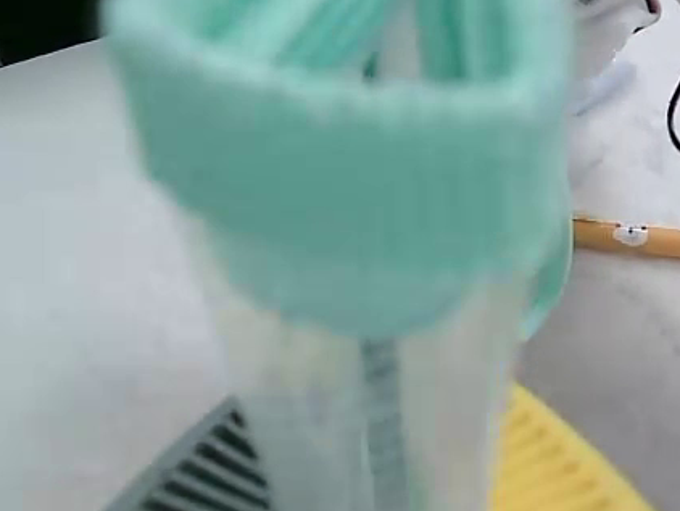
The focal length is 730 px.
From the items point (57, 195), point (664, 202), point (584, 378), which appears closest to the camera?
point (584, 378)

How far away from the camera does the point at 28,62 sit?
449 mm

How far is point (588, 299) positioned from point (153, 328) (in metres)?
0.17

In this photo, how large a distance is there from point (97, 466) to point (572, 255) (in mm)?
196

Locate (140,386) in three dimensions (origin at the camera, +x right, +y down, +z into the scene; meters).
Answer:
(-0.075, 0.049, 0.289)

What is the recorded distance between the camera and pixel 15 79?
1.440 feet

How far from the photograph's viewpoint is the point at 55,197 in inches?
14.47

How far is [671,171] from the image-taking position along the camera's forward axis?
0.32m

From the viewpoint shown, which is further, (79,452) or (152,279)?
(152,279)

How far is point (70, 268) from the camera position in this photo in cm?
33.6

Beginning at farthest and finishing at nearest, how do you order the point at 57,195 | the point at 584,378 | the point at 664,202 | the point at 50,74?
the point at 50,74, the point at 57,195, the point at 664,202, the point at 584,378

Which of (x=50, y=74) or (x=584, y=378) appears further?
(x=50, y=74)

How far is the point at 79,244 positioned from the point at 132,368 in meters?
0.08

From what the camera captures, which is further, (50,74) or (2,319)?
(50,74)

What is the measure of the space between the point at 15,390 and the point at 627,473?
0.23m

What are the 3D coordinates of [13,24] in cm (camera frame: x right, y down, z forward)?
(-27.0, -19.2, 62.3)

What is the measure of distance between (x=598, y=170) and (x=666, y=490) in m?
0.15

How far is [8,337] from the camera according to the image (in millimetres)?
315

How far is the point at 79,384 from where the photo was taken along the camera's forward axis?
0.965 feet

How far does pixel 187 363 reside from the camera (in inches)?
11.48

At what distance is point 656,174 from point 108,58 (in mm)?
315

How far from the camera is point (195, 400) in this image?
28.0 centimetres

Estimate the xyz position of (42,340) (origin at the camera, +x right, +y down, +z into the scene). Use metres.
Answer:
(-0.119, 0.034, 0.311)
